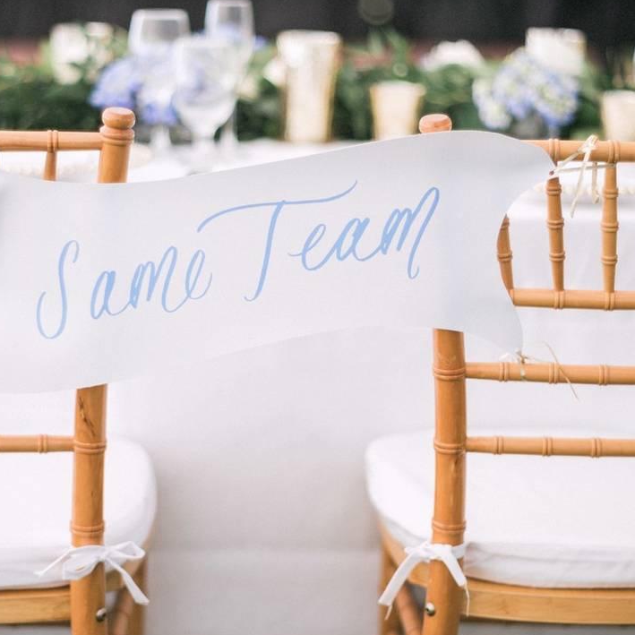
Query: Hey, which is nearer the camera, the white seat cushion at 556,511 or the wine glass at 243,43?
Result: The white seat cushion.
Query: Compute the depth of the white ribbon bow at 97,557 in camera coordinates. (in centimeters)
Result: 191.2 cm.
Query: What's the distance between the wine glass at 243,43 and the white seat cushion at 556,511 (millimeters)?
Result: 888 mm.
